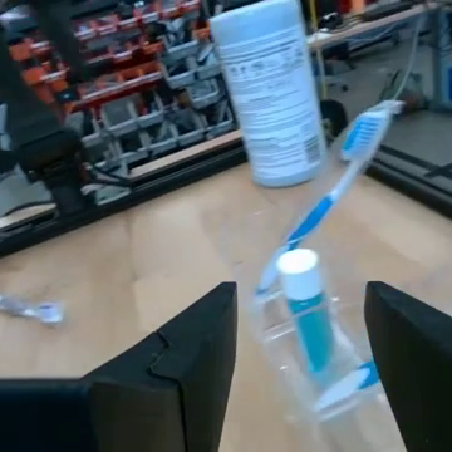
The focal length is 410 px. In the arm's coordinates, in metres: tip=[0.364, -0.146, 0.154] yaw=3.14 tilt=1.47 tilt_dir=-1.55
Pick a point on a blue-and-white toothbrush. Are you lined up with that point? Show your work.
Blue-and-white toothbrush: at (373, 121)
Where the gripper would land if it went straight down: below the picture
Gap right in the picture ≈ 0.051 m
Gap up in the picture ≈ 0.123 m
Picture right, in the arm's axes = (cos(yaw), sin(yaw)) = (cos(3.14), sin(3.14)) = (-1.000, 0.002)
Picture up, in the arm's axes = (-sin(yaw), cos(yaw)) = (-0.002, -1.000)
Move = gap right × picture right + gap up × picture up = 0.051 × (-1.000, 0.002) + 0.123 × (-0.002, -1.000) = (-0.051, -0.123) m
Target = tip + move = (0.364, -0.146) + (-0.051, -0.123) = (0.313, -0.269) m
Length of the move = √((-0.051)² + (-0.123)²) = 0.133 m
Lined up (within 0.02 m)? 0.133 ≥ 0.02, so no
